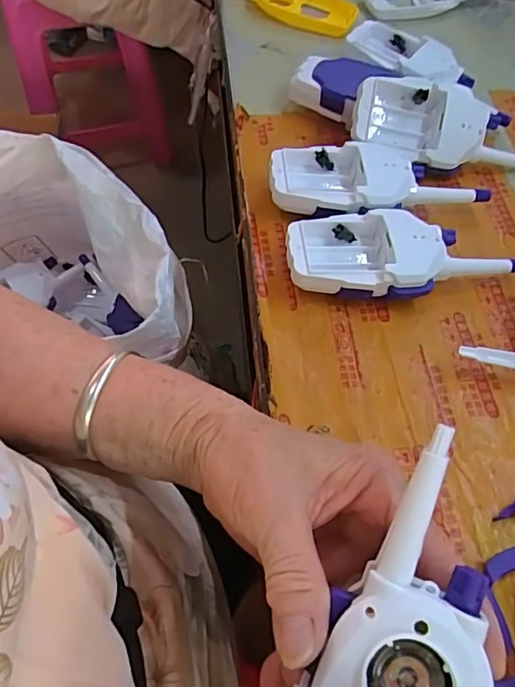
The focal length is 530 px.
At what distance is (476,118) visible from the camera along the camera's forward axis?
0.42m

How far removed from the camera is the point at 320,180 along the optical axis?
1.360ft

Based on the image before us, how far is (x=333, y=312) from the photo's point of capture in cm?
36.8

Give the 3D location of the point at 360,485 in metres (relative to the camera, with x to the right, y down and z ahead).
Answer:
(0.044, 0.060, 0.225)

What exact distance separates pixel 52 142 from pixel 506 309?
420 mm

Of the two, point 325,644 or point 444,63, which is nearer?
point 325,644

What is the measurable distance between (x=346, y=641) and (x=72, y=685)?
102 millimetres

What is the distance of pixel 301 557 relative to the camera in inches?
7.96

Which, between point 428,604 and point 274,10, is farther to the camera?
point 274,10

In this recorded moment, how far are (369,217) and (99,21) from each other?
99.8cm

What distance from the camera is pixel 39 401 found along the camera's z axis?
270 mm

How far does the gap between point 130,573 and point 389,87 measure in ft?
1.29

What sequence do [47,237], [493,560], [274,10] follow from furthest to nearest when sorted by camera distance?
1. [47,237]
2. [274,10]
3. [493,560]

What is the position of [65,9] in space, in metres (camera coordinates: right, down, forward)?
(-0.385, -0.669, 1.073)

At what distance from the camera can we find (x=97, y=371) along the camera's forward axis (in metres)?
0.28

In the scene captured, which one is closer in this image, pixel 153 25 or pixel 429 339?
pixel 429 339

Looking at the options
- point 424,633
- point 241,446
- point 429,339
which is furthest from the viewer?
point 429,339

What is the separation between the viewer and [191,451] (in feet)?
0.83

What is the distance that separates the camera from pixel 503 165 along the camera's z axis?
451mm

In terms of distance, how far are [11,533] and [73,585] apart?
0.05 m

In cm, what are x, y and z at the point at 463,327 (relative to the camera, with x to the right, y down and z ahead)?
(14.4, -1.1, 36.7)

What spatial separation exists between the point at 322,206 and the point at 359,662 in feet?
0.98

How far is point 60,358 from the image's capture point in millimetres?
276
